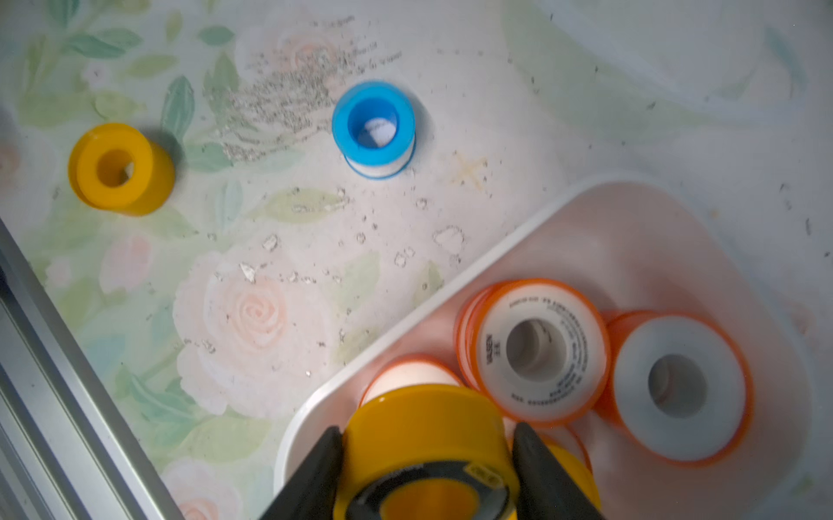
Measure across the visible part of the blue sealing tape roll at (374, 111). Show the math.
True span ~ 5.5 cm
Opposite edges: (332, 130), (414, 130)
Apparent span = 414 - 332 = 82 px
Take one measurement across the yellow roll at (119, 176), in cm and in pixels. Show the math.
True span ~ 5.5 cm
Opposite edges: (113, 211), (130, 126)
Apparent span = sqrt((130 - 113)**2 + (211 - 126)**2) = 87 px
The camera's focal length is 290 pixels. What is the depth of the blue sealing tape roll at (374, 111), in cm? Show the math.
Depth = focal length * true span / apparent span = 290 * 5.5 / 82 = 19.5 cm
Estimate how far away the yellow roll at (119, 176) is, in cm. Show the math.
Depth = focal length * true span / apparent span = 290 * 5.5 / 87 = 18.3 cm
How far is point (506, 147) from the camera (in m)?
0.216
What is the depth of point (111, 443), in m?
0.200
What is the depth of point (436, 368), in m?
0.177
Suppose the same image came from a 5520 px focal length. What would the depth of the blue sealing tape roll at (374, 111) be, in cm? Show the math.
Depth = focal length * true span / apparent span = 5520 * 5.5 / 82 = 370.2 cm
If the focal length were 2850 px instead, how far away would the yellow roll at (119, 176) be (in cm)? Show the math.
Depth = focal length * true span / apparent span = 2850 * 5.5 / 87 = 180.2 cm
